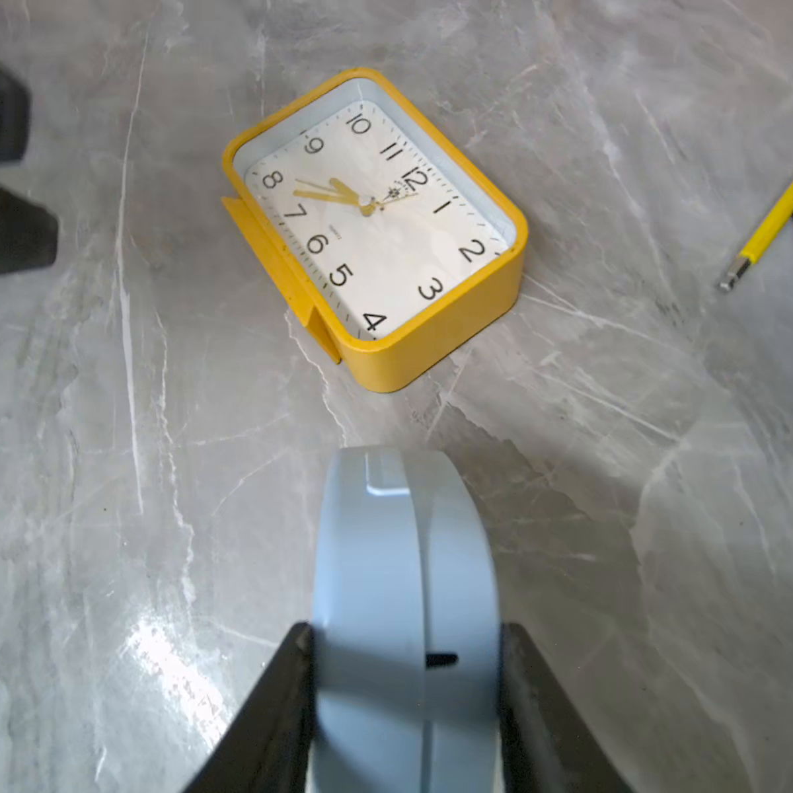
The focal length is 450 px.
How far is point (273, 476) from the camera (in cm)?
21.1
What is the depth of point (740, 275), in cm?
21.5
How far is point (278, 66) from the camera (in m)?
0.312
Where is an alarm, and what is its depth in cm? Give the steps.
Position in the image: (385, 235)
Edges: (290, 104), (465, 341)
Size in the image = √((465 − 290)² + (341 − 104)²) = 295 px
True size ≈ 15.1 cm
Depth = focal length × true size / size in the image = 450 × 15.1 / 295 = 23.0 cm
